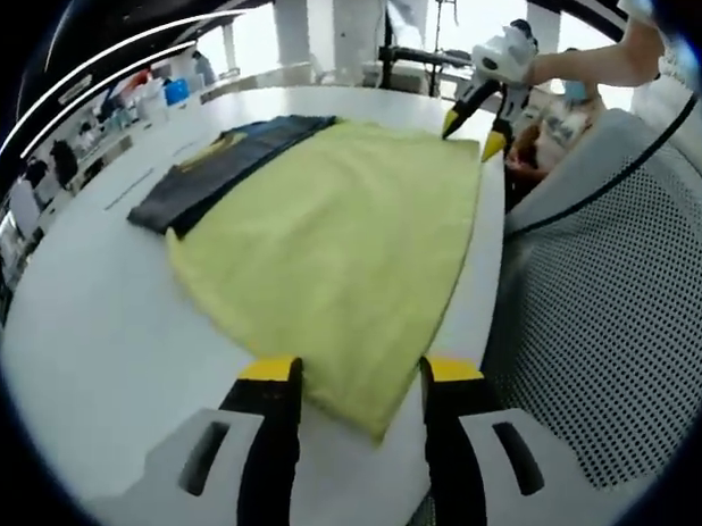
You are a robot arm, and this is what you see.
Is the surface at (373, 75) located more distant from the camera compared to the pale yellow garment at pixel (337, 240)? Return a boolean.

True

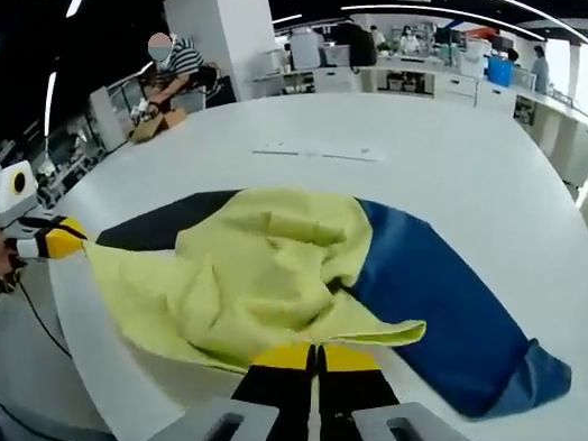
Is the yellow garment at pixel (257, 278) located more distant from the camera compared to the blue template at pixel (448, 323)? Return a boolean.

True

